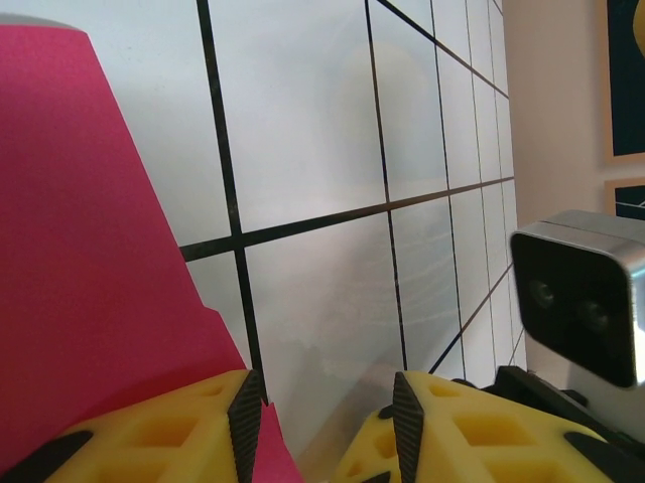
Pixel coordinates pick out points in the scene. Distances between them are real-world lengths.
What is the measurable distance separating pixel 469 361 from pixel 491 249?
127 mm

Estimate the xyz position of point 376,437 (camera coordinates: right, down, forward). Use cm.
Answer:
(1.9, 6.5, 13.2)

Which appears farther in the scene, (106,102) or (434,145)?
(434,145)

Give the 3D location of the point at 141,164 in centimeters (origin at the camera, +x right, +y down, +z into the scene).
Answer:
(-3.7, -1.6, 8.2)

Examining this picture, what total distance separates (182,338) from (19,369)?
3.1 centimetres

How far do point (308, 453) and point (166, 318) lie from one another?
0.256ft

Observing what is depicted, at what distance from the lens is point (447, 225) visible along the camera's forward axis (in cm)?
26.7

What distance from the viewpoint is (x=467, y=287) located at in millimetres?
303

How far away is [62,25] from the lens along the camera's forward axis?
0.245 ft

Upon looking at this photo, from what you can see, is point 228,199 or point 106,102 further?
point 228,199

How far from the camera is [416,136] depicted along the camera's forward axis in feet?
0.741

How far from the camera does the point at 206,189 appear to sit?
0.101m

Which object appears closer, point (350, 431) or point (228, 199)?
point (228, 199)

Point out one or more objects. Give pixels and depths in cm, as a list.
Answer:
- paper (91, 252): 7.2 cm

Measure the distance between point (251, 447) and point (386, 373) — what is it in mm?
104

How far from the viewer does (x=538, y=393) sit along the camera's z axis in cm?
13.7

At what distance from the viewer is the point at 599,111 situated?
523mm

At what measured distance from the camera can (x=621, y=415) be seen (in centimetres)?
13.3
